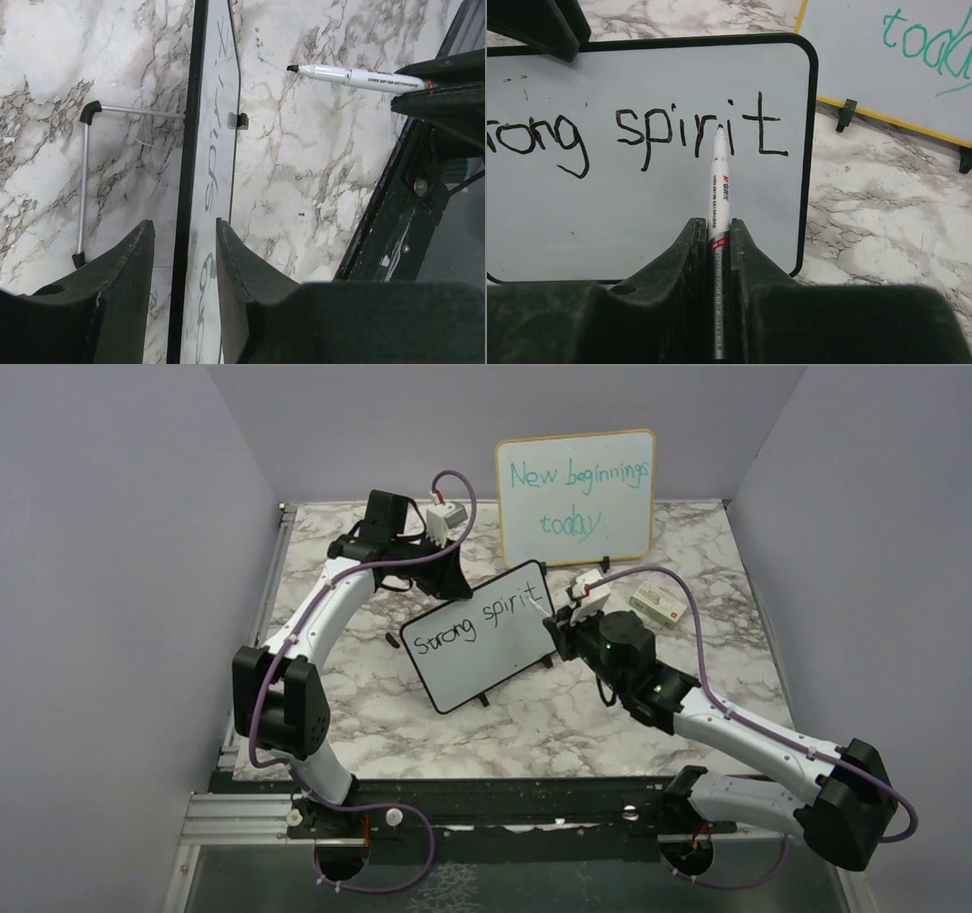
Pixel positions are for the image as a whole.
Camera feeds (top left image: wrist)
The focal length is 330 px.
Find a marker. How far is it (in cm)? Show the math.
Position in the image: (354, 76)
Edges: (286, 69), (432, 88)
Size in the image = √((432 - 286)² + (88 - 69)²) = 147 px
Actual size ≈ 8.4 cm
Distance from the camera = focal length · actual size / size in the image = 330 · 8.4 / 147 = 18.9 cm
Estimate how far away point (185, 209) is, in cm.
13.9
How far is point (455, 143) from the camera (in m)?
0.480
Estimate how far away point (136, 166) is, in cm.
32.6
